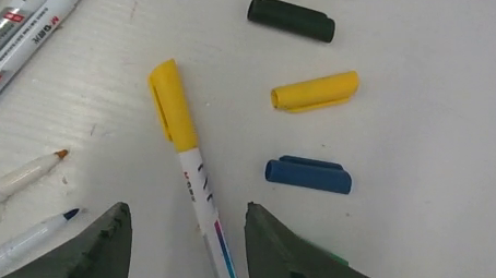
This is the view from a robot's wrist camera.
Report the longest visible dimension of the yellow cap seen at column 333, row 89.
(A) 0.043 m
(B) 0.090 m
Answer: A
For this image, determine the depth of the blue cap seen at column 320, row 176.
(A) 0.134 m
(B) 0.205 m
Answer: B
How long do you think the blue cap seen at column 320, row 176 is?
(A) 0.179 m
(B) 0.087 m
(C) 0.042 m
(D) 0.020 m
Answer: C
Grasp planning: width of the yellow cap seen at column 333, row 89 (metres)?
Answer: 0.015 m
